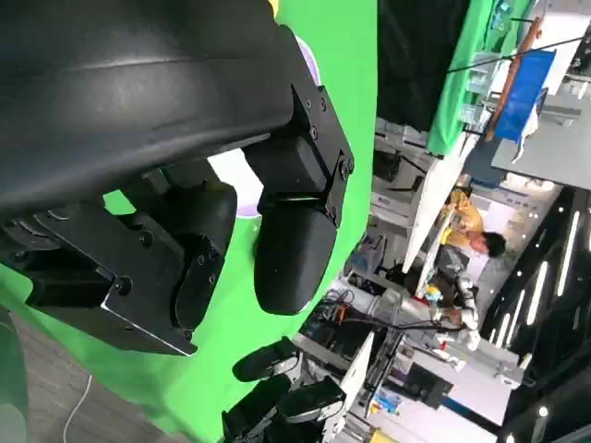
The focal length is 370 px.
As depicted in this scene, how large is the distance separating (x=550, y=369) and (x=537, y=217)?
273.1 centimetres

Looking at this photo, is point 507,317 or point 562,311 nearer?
point 562,311

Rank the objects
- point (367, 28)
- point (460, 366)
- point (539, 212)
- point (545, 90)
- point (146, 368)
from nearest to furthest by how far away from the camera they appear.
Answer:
point (146, 368)
point (367, 28)
point (545, 90)
point (460, 366)
point (539, 212)

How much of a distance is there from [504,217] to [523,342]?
2.125 meters

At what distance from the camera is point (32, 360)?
1094 mm

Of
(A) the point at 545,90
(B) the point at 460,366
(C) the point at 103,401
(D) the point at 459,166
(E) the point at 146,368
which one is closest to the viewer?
(E) the point at 146,368

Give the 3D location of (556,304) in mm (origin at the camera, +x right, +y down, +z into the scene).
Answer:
(2578, 822, 3625)

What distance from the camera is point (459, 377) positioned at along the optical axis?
3.332 metres

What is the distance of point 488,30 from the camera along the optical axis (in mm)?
896

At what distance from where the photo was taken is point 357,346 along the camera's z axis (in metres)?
2.562

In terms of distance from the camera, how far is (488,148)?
1711 mm

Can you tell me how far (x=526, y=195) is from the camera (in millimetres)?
5332

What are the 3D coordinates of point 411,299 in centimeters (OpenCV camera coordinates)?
(83.2, 57.8, 273.2)

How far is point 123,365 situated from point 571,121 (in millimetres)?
1639

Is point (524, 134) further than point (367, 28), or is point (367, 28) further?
point (524, 134)

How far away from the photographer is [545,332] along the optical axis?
3.561m

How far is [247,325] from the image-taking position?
1.827ft

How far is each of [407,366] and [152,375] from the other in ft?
9.875

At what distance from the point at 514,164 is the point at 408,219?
420mm

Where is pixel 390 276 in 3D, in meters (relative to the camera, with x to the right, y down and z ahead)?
(0.769, 0.462, 3.129)

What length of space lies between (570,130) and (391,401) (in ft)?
7.928

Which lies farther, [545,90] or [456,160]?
[456,160]

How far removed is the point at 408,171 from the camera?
10.931ft
